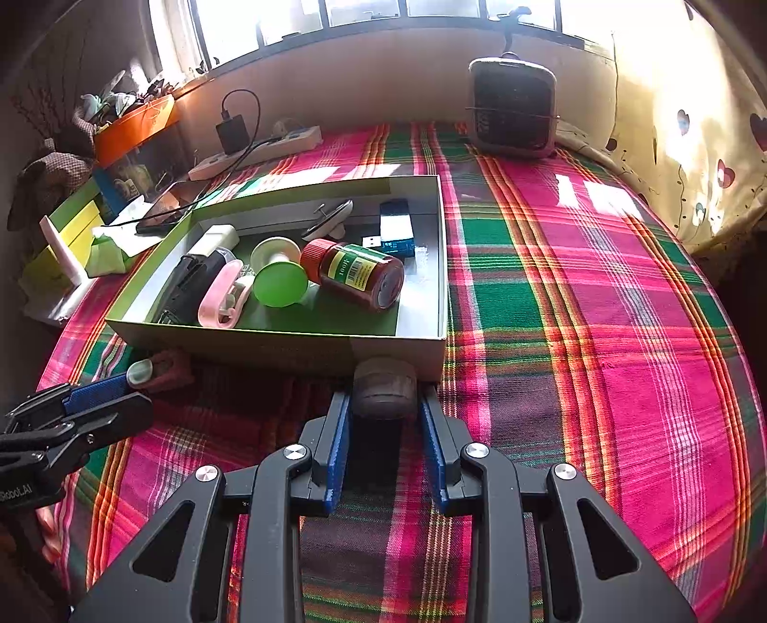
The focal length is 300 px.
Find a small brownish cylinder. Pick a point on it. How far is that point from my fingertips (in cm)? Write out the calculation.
Where the fingertips would meet: pixel (384, 402), depth ≈ 12.9 cm
Small brownish cylinder: pixel (384, 388), depth ≈ 11.1 cm
Forward = object depth - fingertip depth = 11.1 - 12.9 = -1.8 cm
Right of the fingertips ≈ 0.0 cm
Down from the fingertips ≈ -1.1 cm
Total distance = √(forward² + right² + down²) = √((-1.8)² + 0.0² + (-1.1)²) = 2.1 cm
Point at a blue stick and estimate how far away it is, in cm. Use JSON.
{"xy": [396, 225], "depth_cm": 19.1}
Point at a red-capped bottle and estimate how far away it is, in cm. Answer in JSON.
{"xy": [357, 271], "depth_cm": 14.6}
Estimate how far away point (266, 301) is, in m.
0.169
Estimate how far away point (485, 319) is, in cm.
15.6
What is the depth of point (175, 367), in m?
0.140
